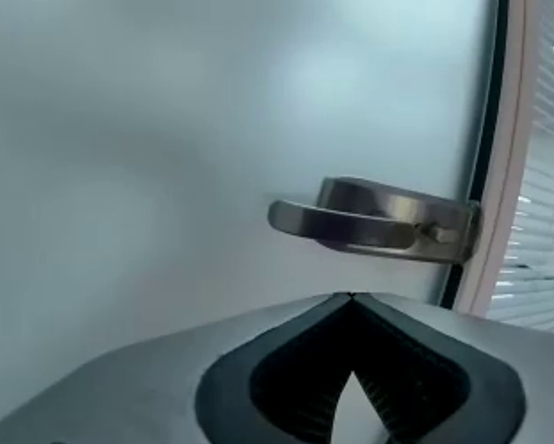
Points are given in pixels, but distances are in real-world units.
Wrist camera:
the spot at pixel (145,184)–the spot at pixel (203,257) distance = 0.081 m
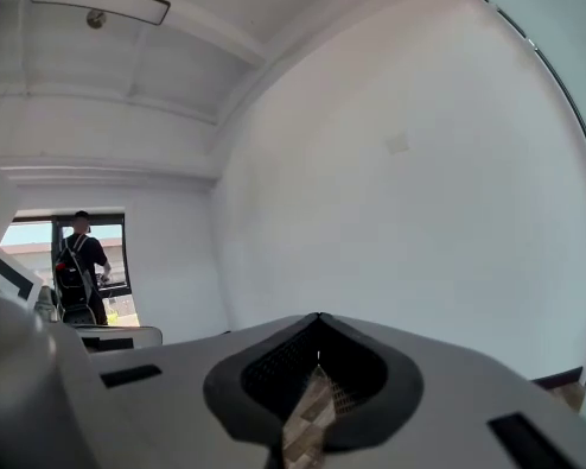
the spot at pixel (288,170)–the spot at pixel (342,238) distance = 0.622 m
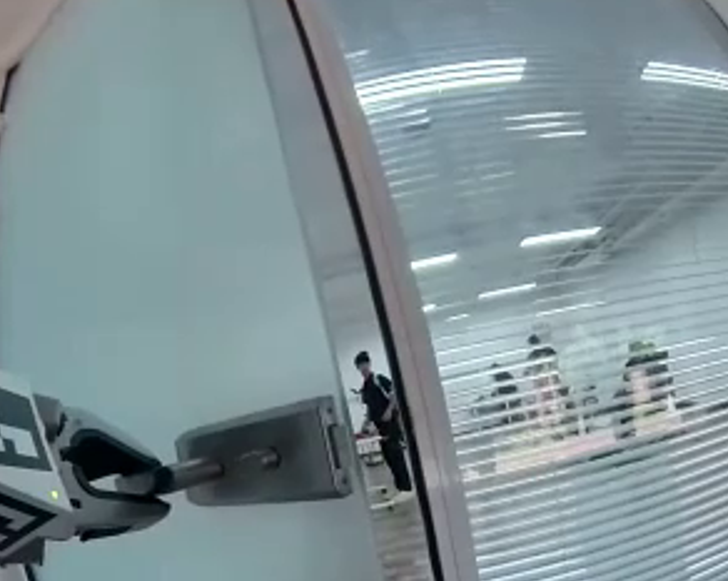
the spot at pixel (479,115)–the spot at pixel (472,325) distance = 0.401 m
